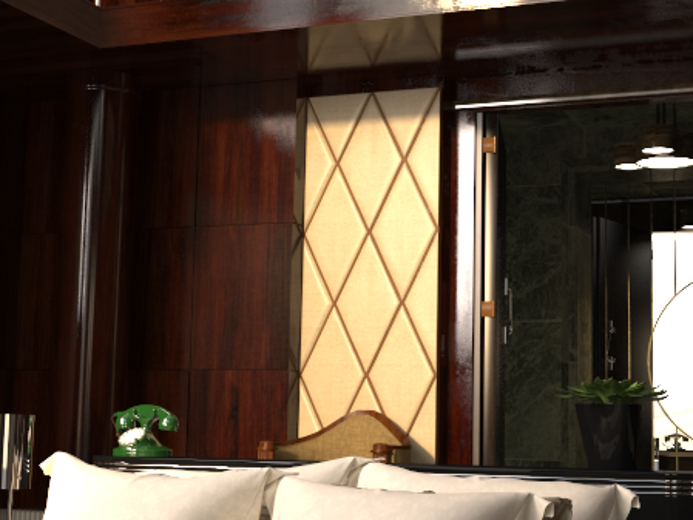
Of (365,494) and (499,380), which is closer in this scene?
(365,494)

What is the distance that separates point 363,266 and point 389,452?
92 cm

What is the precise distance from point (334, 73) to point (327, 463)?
294cm

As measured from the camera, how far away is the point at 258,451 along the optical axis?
559 centimetres

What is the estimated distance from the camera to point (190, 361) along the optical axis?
576cm

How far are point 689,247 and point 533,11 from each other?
2628 millimetres

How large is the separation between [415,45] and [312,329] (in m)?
1.26

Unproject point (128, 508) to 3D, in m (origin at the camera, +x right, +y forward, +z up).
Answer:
(-0.40, 2.54, -0.46)

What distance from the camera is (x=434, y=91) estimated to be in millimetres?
5583

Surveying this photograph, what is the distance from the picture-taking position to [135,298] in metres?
5.91

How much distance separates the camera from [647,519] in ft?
9.38

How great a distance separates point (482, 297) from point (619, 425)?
8.58 feet

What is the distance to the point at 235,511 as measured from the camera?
8.38ft

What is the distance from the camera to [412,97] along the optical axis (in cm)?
561

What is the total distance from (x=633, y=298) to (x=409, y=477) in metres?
4.46

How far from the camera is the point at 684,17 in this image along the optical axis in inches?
188

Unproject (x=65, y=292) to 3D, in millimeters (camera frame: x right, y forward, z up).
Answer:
(-1145, 5598, -132)

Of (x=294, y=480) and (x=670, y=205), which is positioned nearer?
(x=294, y=480)

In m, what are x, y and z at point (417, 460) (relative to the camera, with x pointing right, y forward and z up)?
(0.28, 5.41, -0.79)

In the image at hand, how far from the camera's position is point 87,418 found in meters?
5.50

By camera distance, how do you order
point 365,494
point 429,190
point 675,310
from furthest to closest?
point 675,310, point 429,190, point 365,494

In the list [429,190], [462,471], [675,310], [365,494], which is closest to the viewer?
[365,494]

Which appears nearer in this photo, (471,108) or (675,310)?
(471,108)
